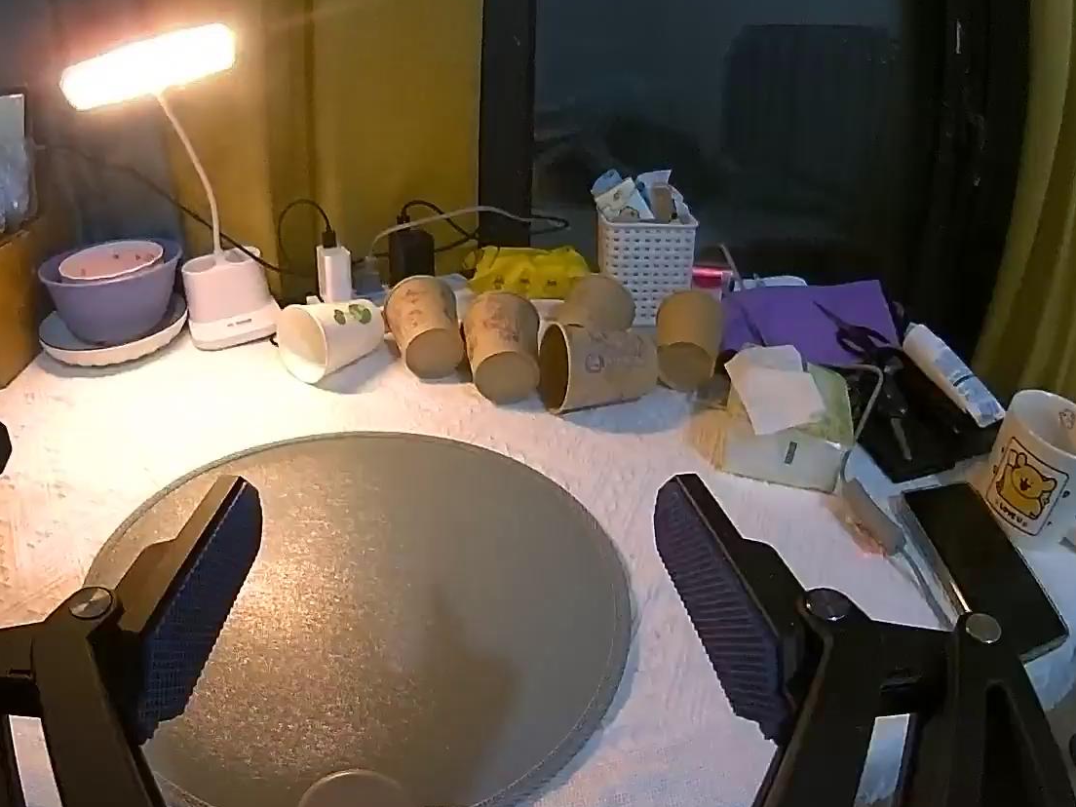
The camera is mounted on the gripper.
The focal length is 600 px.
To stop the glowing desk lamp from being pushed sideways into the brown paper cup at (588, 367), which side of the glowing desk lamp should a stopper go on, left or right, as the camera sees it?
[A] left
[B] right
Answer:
[B]
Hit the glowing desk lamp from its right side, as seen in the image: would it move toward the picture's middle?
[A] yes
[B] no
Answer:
[B]
